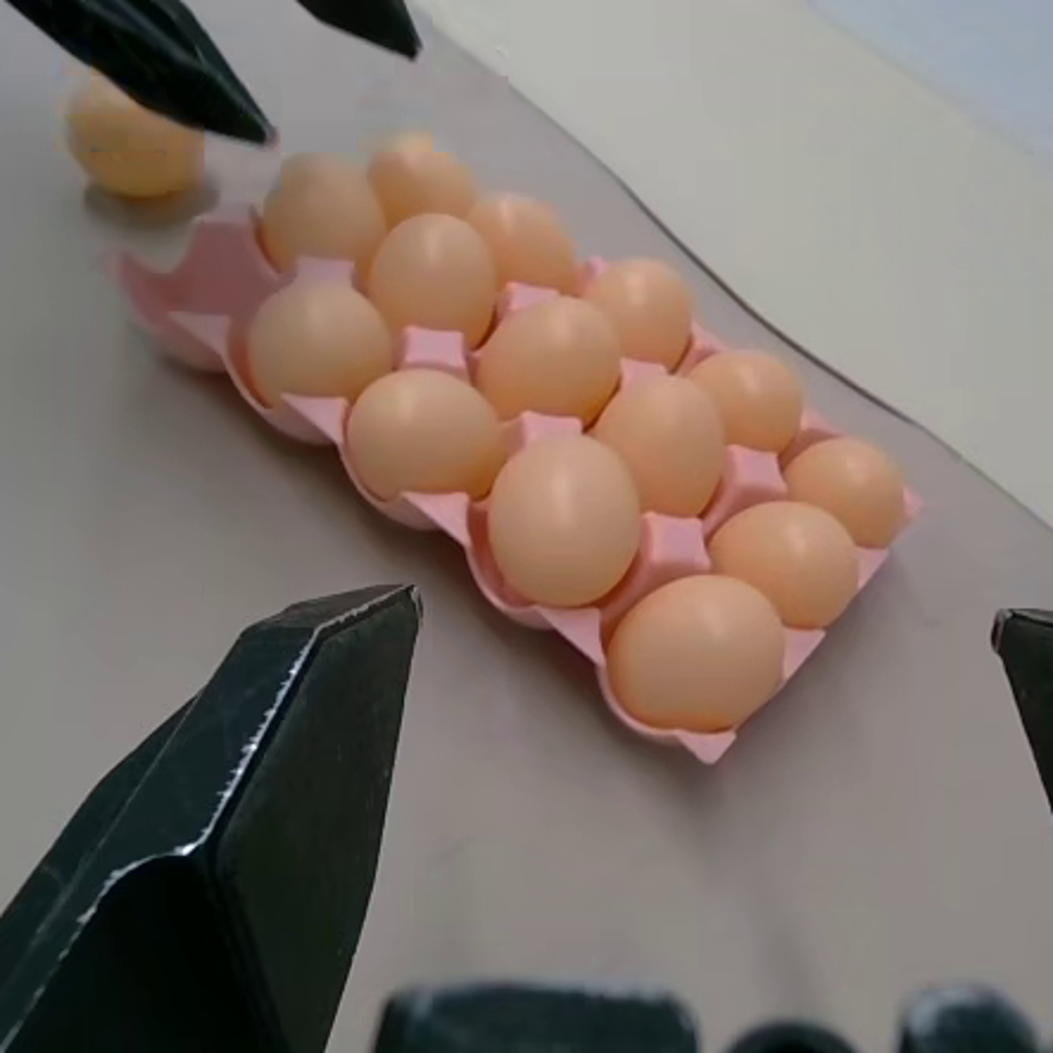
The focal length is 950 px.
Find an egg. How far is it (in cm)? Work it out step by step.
Pixel: (695, 654)
Endpoints: (607, 653), (783, 653)
Apparent size = 783 - 607 = 176 px
Real size ≈ 4.3 cm
Depth = focal length * real size / apparent size = 950 * 4.3 / 176 = 23.2 cm
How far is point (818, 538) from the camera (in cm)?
26.0
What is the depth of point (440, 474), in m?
0.24
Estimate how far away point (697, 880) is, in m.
0.23
